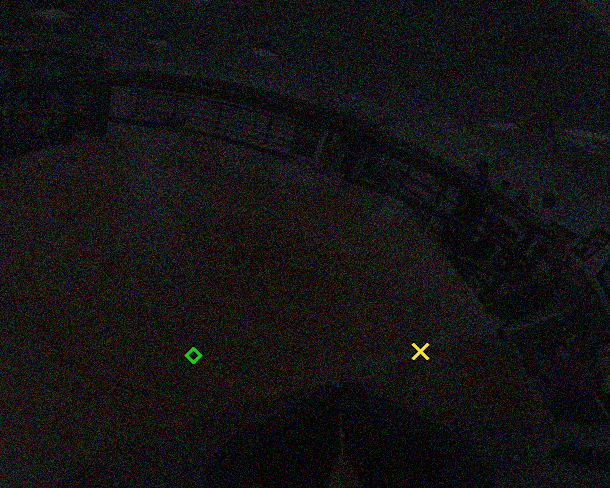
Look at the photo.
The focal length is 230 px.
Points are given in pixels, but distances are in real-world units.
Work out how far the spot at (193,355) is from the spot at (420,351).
202 millimetres
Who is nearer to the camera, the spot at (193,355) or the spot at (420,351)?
The spot at (193,355)
